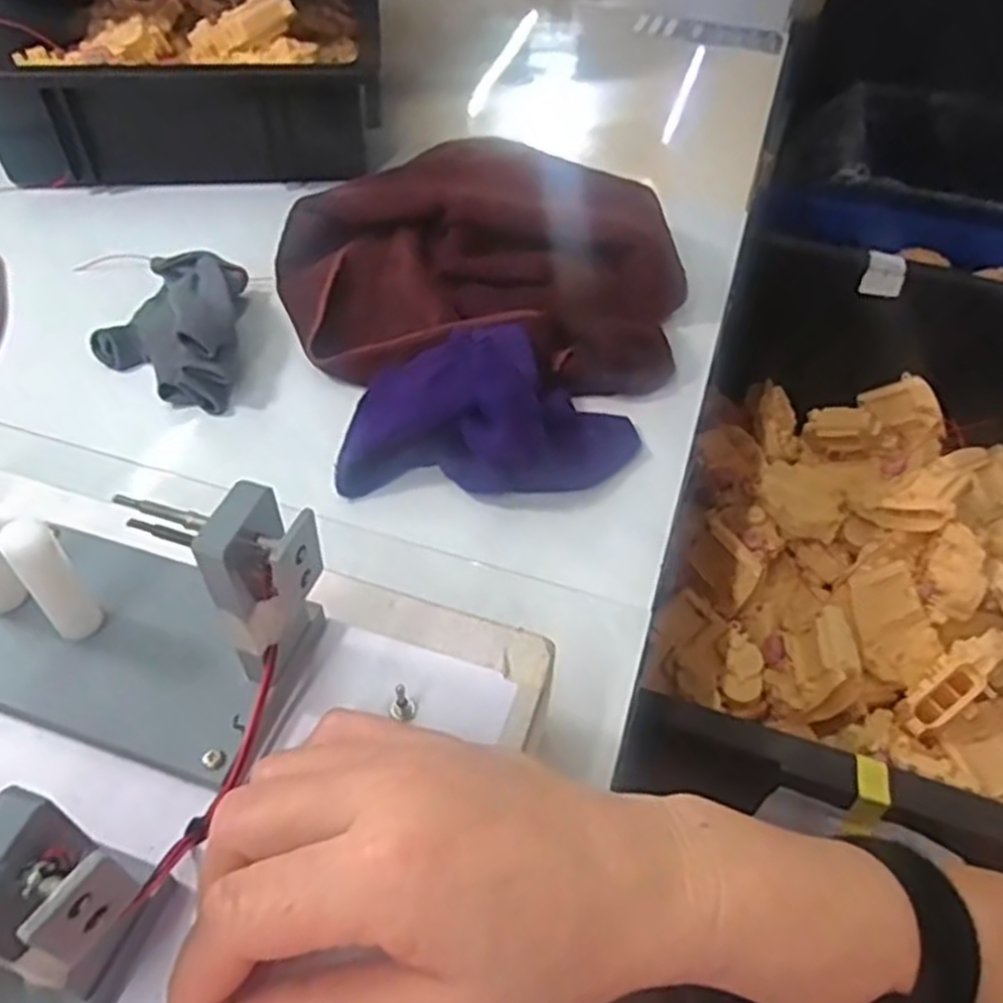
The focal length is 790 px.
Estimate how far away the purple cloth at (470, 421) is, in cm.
43.1
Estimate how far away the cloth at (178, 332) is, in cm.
47.8
